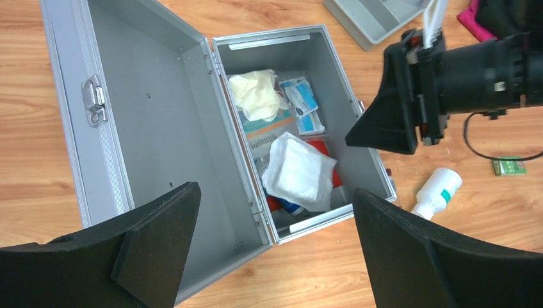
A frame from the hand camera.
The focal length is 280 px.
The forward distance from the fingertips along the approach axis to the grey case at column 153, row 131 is 9.1 cm.
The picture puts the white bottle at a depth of 44.4 cm.
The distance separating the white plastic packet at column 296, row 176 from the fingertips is 22.2 cm.
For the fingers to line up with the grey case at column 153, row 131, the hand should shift 11.1 cm left.
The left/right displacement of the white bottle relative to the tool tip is 26.9 cm right.
